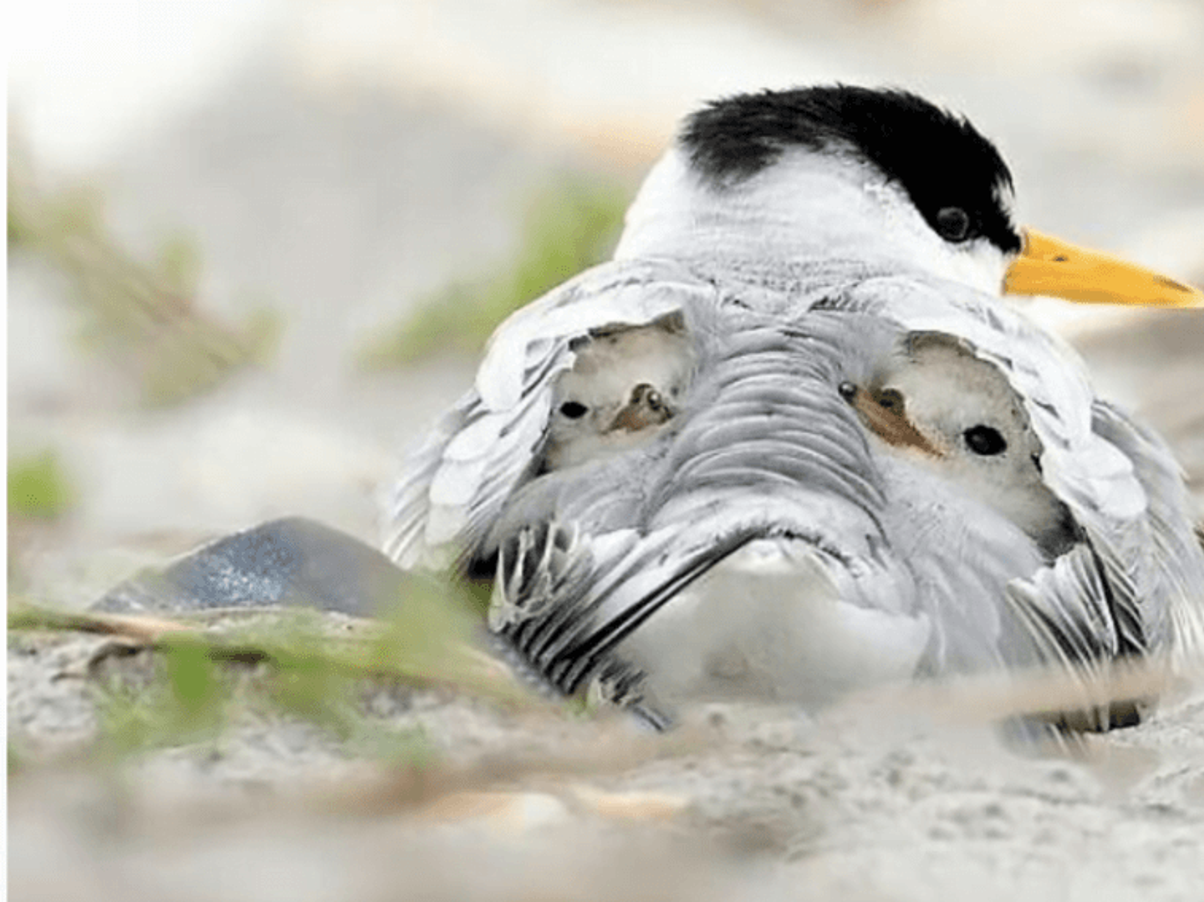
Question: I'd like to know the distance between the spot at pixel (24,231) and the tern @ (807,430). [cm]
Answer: Roughly 11 cm.

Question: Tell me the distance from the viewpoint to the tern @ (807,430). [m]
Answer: 0.49 m, roughly.

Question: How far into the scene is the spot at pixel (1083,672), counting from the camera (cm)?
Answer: It's 50 cm away.

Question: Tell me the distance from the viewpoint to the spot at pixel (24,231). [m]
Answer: 0.53 m from the camera.

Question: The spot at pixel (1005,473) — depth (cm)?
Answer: About 51 cm.

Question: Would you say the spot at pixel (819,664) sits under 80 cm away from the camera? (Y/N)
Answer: Y.

